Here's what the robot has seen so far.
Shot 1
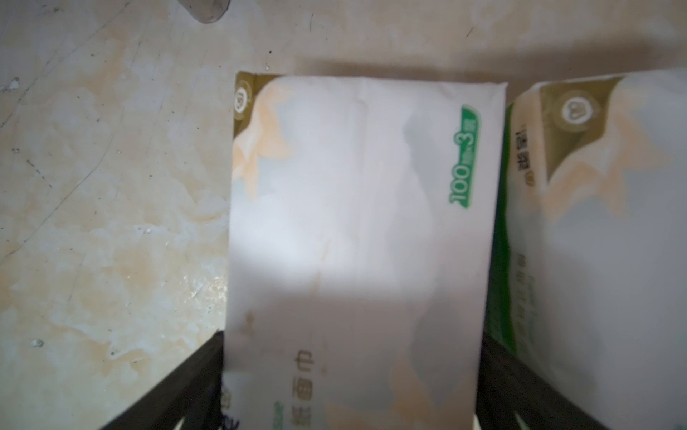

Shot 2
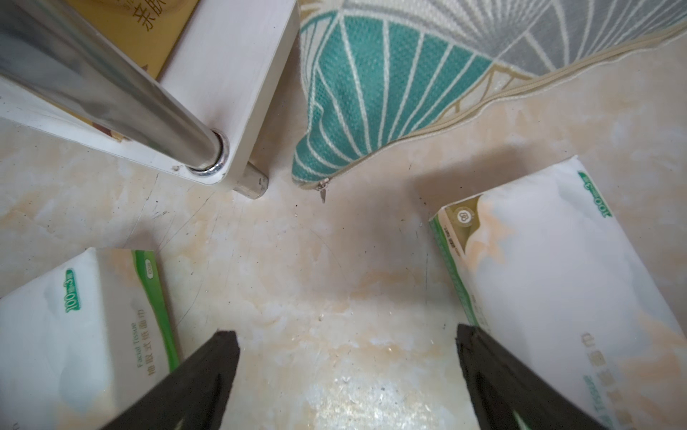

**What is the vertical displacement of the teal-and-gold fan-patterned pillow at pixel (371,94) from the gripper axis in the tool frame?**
Go 0.084 metres up.

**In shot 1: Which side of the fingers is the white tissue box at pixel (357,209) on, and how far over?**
It comes to 0.003 metres to the right.

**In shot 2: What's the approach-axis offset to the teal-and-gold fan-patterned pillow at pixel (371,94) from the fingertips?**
The teal-and-gold fan-patterned pillow at pixel (371,94) is 0.046 metres ahead.

